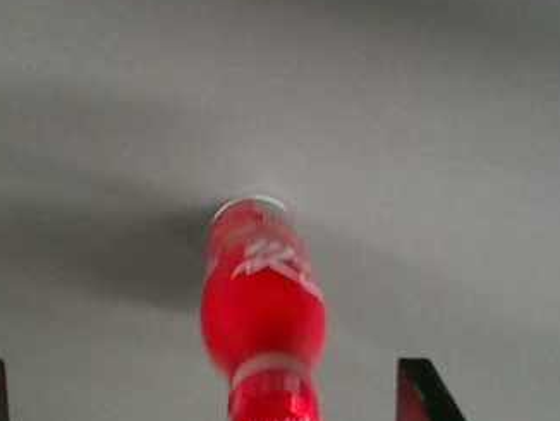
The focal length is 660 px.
How far away from the viewer does the surface at (x=354, y=91) sit in m?
0.35
What depth does the camera see the surface at (x=284, y=160) at in m?
0.36
From the camera, how far is the surface at (x=524, y=97) in m?
0.36
Check whether the distance from the camera to the surface at (x=516, y=306) is below 0.9 m. Answer yes or no.
Yes
What's the z-distance of the surface at (x=273, y=124) from the camera in m?
0.35
